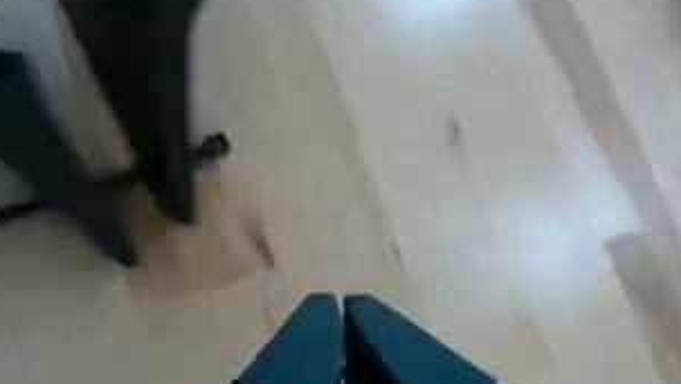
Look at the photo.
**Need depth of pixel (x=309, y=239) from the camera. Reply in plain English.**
Pixel (x=309, y=239) lies at roughly 24.1 cm from the camera.

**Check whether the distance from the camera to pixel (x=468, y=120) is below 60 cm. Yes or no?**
yes

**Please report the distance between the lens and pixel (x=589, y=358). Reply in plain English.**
The estimated depth of pixel (x=589, y=358) from the camera is 27.3 cm.

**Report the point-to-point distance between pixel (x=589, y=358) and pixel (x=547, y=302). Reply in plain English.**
The vector from pixel (x=589, y=358) to pixel (x=547, y=302) has a length of 2.5 cm.

